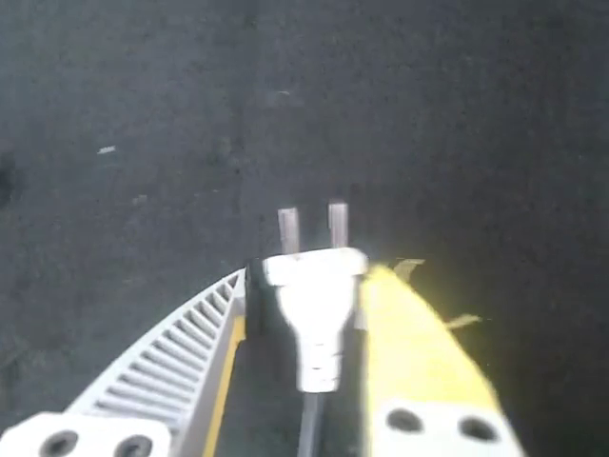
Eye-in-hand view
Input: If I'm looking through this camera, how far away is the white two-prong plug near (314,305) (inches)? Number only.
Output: 4.4
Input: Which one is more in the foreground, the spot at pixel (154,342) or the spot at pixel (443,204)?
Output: spot at pixel (154,342)
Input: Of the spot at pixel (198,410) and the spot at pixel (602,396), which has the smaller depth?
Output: spot at pixel (198,410)
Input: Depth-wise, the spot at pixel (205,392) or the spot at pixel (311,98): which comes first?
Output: spot at pixel (205,392)
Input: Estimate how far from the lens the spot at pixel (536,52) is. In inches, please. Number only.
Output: 4.6
